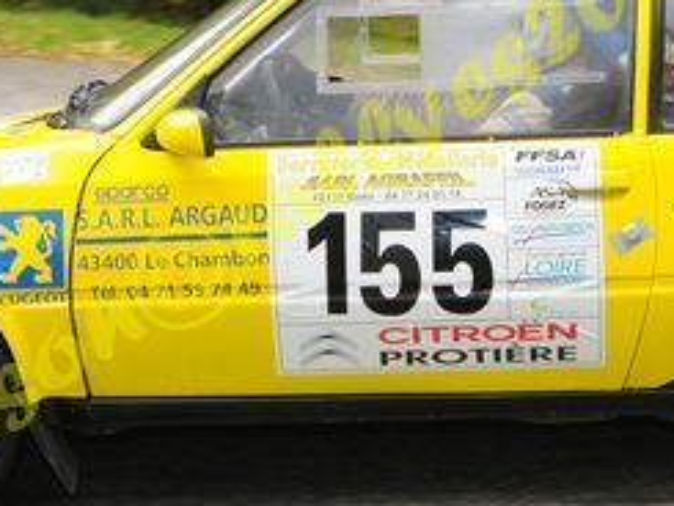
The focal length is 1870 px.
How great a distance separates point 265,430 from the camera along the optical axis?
6491 mm

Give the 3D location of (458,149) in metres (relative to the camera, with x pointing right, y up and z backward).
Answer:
(0.34, 0.29, -5.26)

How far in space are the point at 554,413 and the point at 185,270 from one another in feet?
3.71

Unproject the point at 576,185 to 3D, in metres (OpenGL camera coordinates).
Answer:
(0.67, 0.19, -5.21)

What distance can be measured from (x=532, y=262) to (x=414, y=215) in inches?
14.0

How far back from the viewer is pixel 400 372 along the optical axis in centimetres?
534

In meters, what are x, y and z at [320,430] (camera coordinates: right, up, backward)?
(-0.05, -0.60, -6.35)

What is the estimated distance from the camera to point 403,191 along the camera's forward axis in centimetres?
524

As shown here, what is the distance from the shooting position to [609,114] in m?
5.27

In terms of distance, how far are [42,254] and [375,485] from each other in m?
1.32

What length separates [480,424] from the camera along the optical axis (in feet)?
20.0

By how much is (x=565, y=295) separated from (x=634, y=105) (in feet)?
1.88

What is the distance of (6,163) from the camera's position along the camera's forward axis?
17.7ft

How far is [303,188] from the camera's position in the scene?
17.2ft

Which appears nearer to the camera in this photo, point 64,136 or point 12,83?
point 64,136

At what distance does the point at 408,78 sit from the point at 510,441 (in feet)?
4.83

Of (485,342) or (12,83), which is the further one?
(12,83)

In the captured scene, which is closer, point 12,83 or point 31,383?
point 31,383

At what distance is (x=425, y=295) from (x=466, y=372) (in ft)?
0.86

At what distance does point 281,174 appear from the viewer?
5.27 metres

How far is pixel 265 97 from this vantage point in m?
5.36
